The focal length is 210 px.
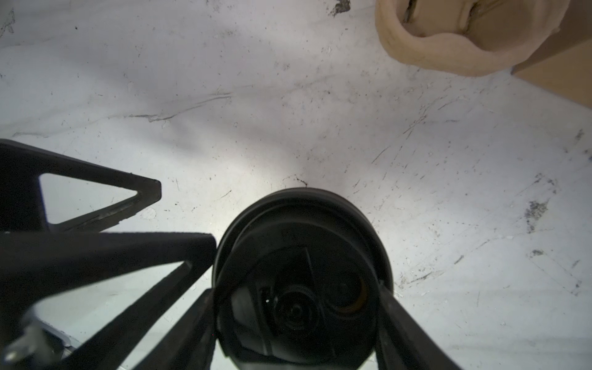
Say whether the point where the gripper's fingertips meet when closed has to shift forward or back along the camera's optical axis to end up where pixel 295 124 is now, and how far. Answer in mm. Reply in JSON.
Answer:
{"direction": "forward", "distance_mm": 109}

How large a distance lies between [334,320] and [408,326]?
3.0cm

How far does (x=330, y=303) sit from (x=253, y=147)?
0.514 ft

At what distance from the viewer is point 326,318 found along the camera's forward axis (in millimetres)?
85

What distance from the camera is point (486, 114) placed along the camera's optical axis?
0.603ft

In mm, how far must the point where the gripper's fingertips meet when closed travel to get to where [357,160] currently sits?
139

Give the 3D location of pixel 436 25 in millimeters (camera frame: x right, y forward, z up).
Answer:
(116, 168, 116)

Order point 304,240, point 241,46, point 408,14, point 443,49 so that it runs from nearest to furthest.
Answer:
point 304,240
point 443,49
point 408,14
point 241,46

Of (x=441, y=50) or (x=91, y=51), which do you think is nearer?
(x=441, y=50)

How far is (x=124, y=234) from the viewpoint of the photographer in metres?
0.07

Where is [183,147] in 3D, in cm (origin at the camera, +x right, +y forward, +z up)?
(-11.5, 21.9, 3.0)

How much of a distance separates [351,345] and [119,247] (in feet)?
0.31

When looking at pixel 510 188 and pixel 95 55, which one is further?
pixel 95 55

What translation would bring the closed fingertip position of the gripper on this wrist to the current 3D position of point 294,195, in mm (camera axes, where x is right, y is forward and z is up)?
(2, 2, 43)

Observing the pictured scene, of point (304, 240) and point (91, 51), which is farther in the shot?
point (91, 51)

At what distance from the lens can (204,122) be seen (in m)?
0.21

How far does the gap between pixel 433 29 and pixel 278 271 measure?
0.686 feet

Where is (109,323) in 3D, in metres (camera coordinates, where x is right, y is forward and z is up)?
(-0.070, 0.079, -0.052)

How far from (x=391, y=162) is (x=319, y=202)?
5.17 inches

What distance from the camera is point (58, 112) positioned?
0.770ft

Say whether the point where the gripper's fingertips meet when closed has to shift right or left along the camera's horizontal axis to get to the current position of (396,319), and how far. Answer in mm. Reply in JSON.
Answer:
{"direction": "right", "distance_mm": 35}

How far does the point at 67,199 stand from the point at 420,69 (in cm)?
39.8

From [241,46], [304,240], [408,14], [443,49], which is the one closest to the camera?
[304,240]

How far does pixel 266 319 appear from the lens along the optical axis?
0.09 metres

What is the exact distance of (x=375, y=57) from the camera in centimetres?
19.2

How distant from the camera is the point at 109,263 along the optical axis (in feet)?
0.21

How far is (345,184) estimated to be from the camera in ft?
0.66
